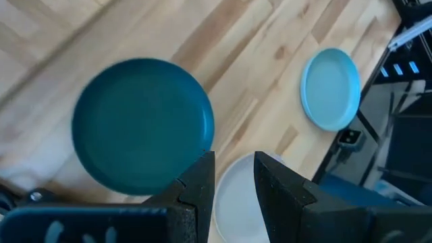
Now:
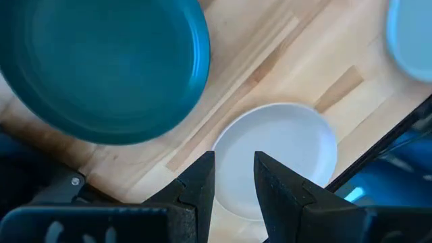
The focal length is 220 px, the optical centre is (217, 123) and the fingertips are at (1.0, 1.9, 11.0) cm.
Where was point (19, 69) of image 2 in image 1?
[85, 146]
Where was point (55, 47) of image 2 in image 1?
[111, 128]
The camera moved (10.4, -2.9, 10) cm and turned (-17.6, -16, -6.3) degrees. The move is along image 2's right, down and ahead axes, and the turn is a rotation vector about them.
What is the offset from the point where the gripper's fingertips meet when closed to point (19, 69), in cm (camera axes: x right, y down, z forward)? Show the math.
In image 1: (85, 146)
Lens distortion: small
Without the rotation = (85, 146) rotated by (17.6, 16, 6.3) degrees = (158, 68)
Parallax in x = 158 − 19 = 139 px
Pixels from centre = 158 − 217 = -59 px
Depth = (focal length × move right − pixels from centre × move ahead) / parallax = (220 × 10.4 − (-59) × 10) / 139 = (2288 − (-590)) / 139 = 2878 / 139 = 20.7 cm
Right of the camera ≈ -18.9 cm
Down from the camera ≈ -5.2 cm
From the fingertips = (right, down, depth) − fingertips = (-18.9, -5.2, 20.7) − (1.0, 1.9, 11.0) = (-19.9, -7.1, 9.7) cm
Between the fingers? no
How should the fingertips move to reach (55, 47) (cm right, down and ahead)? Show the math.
In image 1: (111, 128)
Lens distortion: small
Without the rotation = (111, 128) rotated by (17.6, 16, 6.3) degrees = (180, 53)
Parallax in x = 180 − 55 = 125 px
Pixels from centre = 180 − 217 = -37 px
Depth = (focal length × move right − pixels from centre × move ahead) / parallax = (220 × 10.4 − (-37) × 10) / 125 = (2288 − (-370)) / 125 = 2658 / 125 = 21.3 cm
Right of the camera ≈ -15.9 cm
Down from the camera ≈ -7.5 cm
From the fingertips = (right, down, depth) − fingertips = (-15.9, -7.5, 21.3) − (1.0, 1.9, 11.0) = (-16.9, -9.4, 10.3) cm
Between the fingers? no
